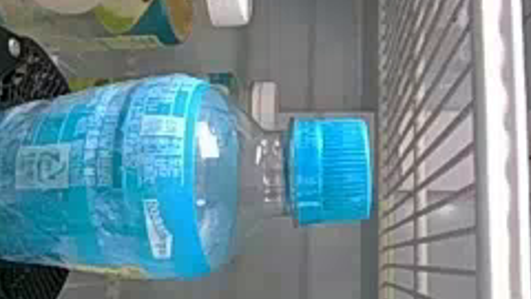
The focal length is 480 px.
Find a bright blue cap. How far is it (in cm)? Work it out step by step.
Position in the image: (330, 153)
Edges: (329, 120), (329, 222)
Size in pixels = 222 − 120 = 102 px
Physical size ≈ 3.0 cm
Depth = focal length × physical size ÷ size in pixels = 480 × 3.0 ÷ 102 = 14.1 cm
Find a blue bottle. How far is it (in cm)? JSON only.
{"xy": [120, 178], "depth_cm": 12.5}
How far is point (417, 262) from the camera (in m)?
0.314
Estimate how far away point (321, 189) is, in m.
0.140
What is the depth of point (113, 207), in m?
0.127
